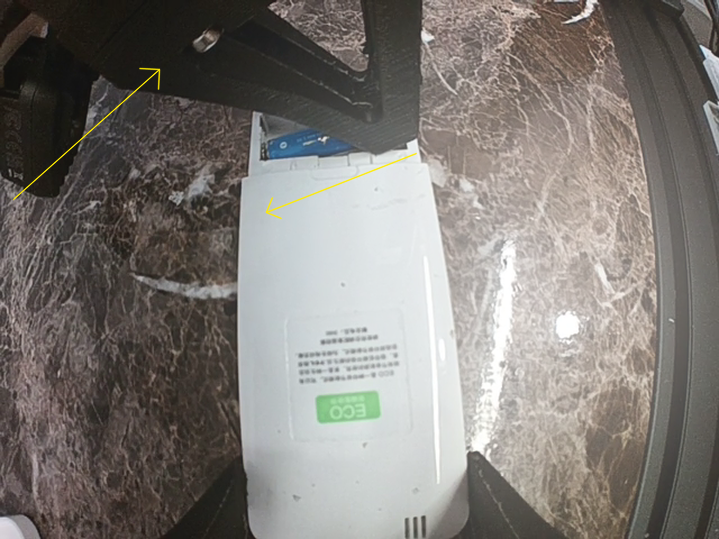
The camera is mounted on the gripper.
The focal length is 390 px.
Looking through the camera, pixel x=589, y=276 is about 11.1 cm away.
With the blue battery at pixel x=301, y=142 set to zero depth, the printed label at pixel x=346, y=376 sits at -2.3 cm.
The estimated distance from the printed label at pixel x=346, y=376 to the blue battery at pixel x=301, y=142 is 6.9 cm.
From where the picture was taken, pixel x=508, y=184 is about 12.2 cm away.
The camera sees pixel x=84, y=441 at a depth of 9.9 cm.
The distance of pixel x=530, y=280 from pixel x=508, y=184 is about 3.4 cm.
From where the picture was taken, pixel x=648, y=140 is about 12.8 cm away.
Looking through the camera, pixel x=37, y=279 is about 11.7 cm away.
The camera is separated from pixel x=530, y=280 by 11.2 cm.
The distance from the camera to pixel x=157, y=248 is 11.9 cm.
